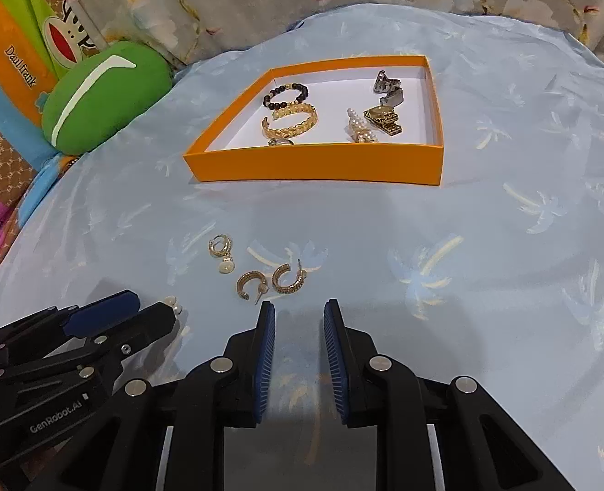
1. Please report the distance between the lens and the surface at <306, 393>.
I'd say 117 millimetres.
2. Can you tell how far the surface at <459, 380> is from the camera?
It's 67 millimetres away.
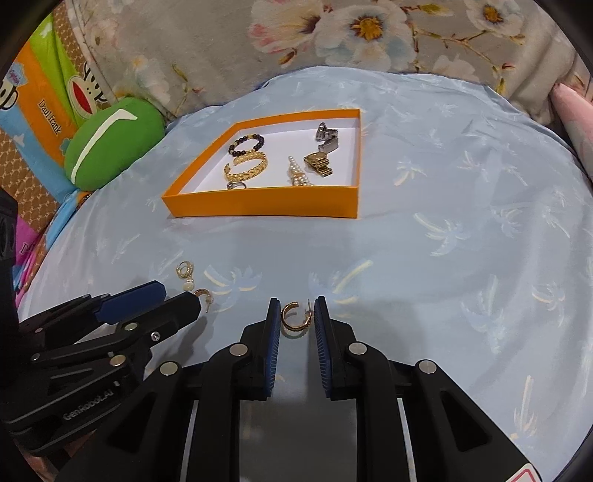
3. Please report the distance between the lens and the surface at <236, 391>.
I'd say 63 millimetres.
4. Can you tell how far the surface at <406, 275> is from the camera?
It's 142 millimetres away.
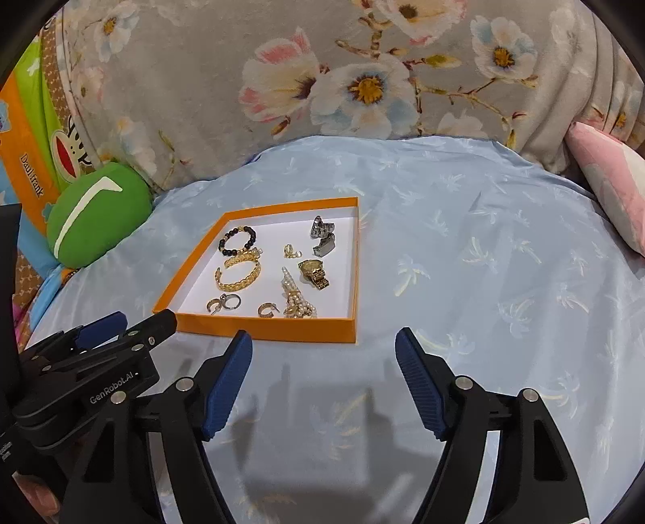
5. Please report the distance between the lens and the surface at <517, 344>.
I'd say 157 millimetres.
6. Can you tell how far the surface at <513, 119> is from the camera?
It's 354 millimetres away.
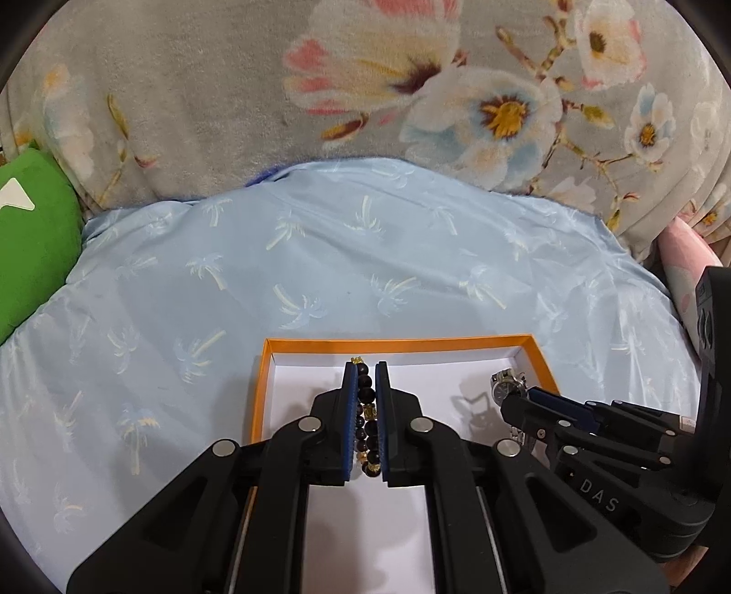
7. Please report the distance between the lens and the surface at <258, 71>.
I'd say 204 millimetres.
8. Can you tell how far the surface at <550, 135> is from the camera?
It's 277 millimetres away.
